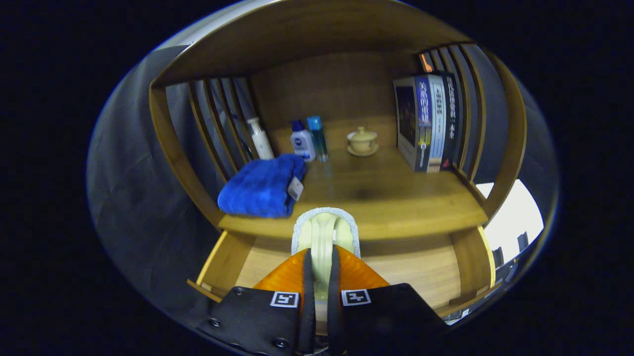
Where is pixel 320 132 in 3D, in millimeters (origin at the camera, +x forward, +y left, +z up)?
(398, 2, 154)

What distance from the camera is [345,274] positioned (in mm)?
90

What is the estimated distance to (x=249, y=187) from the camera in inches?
11.48

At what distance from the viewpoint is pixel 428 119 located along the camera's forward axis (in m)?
0.23

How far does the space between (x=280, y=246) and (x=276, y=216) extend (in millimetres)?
127

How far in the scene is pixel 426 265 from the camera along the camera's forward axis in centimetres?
23.2

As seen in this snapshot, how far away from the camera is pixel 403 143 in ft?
1.26

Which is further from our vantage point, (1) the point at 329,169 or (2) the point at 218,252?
(1) the point at 329,169

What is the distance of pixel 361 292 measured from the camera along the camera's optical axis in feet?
0.20

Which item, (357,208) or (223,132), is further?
(223,132)

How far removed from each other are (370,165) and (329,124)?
0.645ft

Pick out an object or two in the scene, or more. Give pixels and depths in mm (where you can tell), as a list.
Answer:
- folded blue towel (262, 188): 284 mm
- pulled-open wooden drawer (421, 277): 216 mm
- pale green brush (324, 238)
- desk (396, 198): 270 mm

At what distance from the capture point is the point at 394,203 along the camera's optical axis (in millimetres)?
259

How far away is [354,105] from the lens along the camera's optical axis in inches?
15.89

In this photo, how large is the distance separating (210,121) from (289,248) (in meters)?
0.39

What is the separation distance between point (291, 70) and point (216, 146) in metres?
0.32

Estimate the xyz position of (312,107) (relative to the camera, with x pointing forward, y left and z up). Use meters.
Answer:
(0.427, 0.025, 0.260)

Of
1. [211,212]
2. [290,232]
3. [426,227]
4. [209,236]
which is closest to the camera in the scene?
[426,227]
